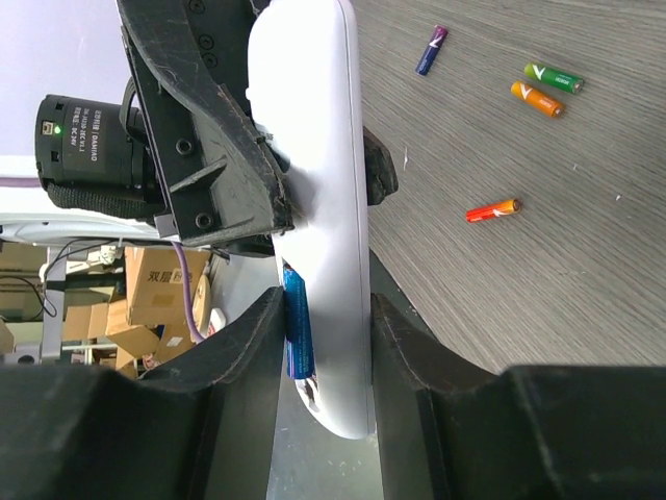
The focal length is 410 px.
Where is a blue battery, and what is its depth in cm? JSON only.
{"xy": [297, 323], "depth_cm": 13.1}
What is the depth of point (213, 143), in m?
0.14
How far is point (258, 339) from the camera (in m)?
0.10
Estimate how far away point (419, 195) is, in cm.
38.5
